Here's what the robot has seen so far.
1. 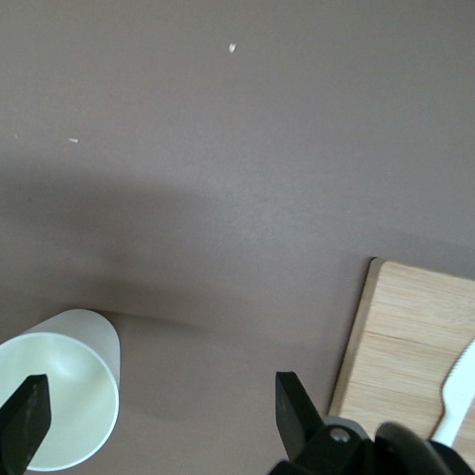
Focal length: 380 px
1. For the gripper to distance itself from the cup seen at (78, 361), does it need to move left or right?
Right.
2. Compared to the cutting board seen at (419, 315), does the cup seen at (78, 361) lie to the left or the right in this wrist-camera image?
Left.
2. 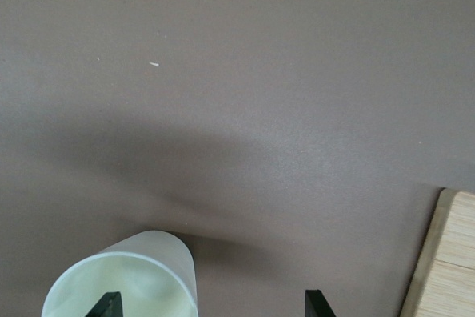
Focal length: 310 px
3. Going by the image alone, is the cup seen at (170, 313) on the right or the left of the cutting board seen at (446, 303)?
Left.
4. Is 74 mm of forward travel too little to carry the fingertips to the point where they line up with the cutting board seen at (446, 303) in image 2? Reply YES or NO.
NO.
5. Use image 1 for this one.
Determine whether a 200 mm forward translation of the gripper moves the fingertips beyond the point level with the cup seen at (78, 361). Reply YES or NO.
YES.
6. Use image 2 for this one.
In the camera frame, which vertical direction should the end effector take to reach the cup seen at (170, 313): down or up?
Down.
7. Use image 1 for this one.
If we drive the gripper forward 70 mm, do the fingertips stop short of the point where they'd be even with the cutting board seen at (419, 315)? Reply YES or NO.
YES.
